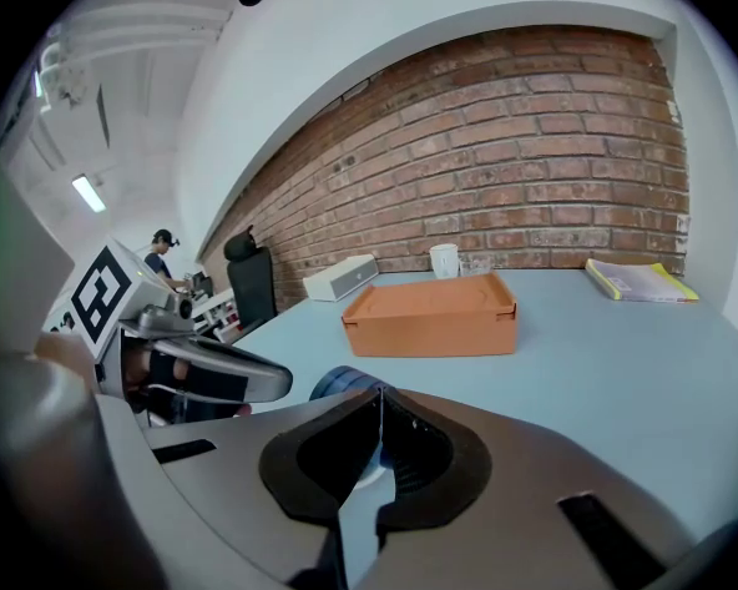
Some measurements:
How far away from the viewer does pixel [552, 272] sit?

14.4 inches

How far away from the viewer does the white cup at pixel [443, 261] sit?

18.2 inches

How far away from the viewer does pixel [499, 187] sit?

15.4 inches

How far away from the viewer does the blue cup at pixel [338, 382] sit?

6.1 inches

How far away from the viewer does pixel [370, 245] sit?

28.0 inches

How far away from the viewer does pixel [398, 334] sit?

10.3 inches

